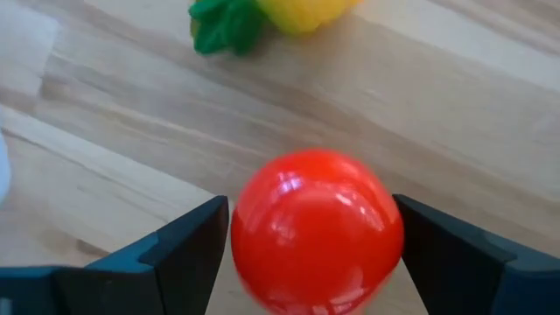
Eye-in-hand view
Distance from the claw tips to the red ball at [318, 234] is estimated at 32mm.
